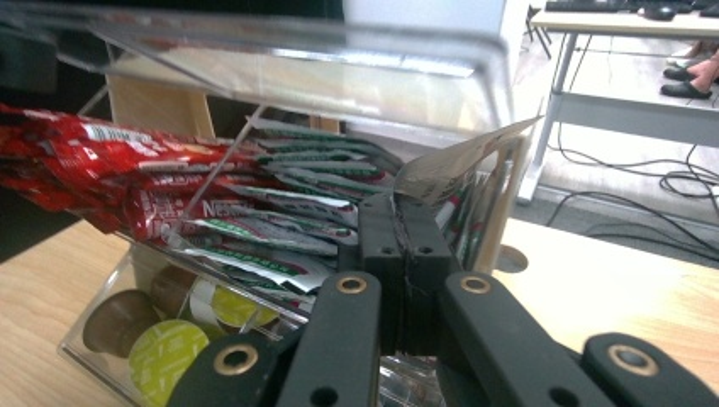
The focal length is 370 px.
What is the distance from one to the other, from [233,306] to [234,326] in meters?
0.01

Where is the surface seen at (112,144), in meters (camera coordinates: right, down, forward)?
(-0.103, -0.024, 0.153)

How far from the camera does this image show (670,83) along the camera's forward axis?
2.79 m

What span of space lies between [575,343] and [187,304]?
0.35m

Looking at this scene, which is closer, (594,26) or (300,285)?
(300,285)

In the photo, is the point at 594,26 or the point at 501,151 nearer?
the point at 501,151

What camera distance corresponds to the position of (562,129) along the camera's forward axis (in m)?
2.22

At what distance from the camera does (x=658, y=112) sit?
1531 mm

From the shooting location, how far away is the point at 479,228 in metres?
0.14

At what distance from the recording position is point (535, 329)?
0.06 metres

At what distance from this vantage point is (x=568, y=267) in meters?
0.43

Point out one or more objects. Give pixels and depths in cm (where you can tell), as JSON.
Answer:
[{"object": "clear box", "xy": [109, 356]}, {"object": "red sachet", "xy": [173, 204], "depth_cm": 17.0}]

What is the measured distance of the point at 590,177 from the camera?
1829mm

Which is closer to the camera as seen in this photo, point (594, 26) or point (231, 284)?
point (231, 284)

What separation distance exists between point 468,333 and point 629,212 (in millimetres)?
1930

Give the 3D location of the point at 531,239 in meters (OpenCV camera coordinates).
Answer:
(0.221, 0.047, 0.470)

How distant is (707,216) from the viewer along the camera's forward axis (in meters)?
1.56

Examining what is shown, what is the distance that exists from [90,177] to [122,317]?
0.553 feet
